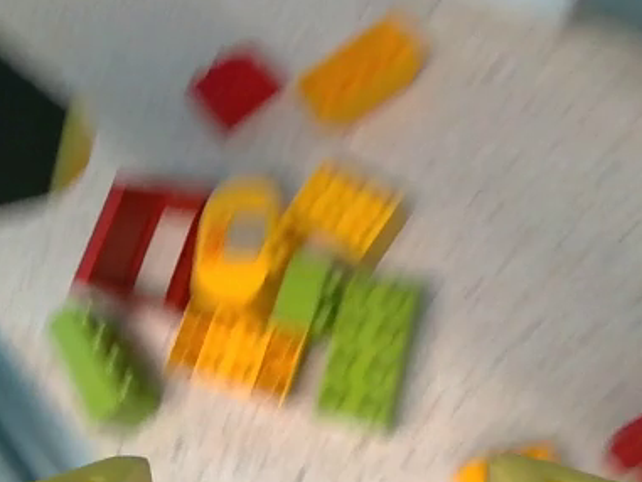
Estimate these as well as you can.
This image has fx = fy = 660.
| camera depth of the orange brick @ (359, 69) (cm) | 33.7 |
| the point at (100, 226) camera range (cm) | 33.6 |
| camera distance the red brick @ (235, 86) minus the point at (639, 213) (cm) | 7.9 |
